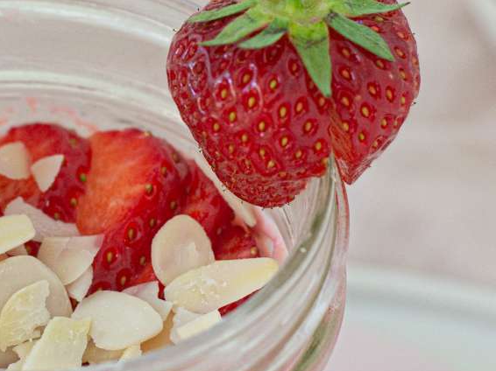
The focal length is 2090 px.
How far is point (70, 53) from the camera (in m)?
0.325
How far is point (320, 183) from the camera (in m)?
0.275
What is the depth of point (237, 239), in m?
0.310
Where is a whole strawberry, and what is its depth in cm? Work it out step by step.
Location: (294, 77)
Edges: (196, 140), (399, 6)
Apparent size = √((399 − 196)² + (140 − 6)²) = 243 px
Physical size ≈ 3.2 cm
Distance = focal length × physical size ÷ apparent size = 2090 × 3.2 ÷ 243 = 27.5 cm
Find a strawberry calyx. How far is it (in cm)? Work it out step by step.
Location: (297, 14)
Edges: (192, 16), (406, 5)
Apparent size = √((406 − 192)² + (16 − 5)²) = 214 px
Physical size ≈ 2.8 cm
Distance = focal length × physical size ÷ apparent size = 2090 × 2.8 ÷ 214 = 27.3 cm
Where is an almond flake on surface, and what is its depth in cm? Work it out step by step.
Location: (220, 283)
Edges: (166, 298), (278, 266)
Apparent size = √((278 − 166)² + (298 − 266)²) = 116 px
Physical size ≈ 1.6 cm
Distance = focal length × physical size ÷ apparent size = 2090 × 1.6 ÷ 116 = 28.8 cm
